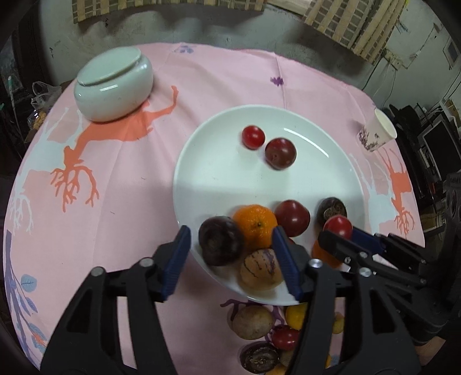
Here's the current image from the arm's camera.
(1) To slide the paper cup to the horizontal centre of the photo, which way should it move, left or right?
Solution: Left
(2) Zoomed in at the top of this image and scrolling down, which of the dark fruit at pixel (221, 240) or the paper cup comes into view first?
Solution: The paper cup
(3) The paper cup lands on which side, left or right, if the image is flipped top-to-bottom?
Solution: Right
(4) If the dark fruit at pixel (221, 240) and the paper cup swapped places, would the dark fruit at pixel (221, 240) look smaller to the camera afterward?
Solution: Yes
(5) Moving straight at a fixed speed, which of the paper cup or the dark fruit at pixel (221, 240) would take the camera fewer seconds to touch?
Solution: The dark fruit
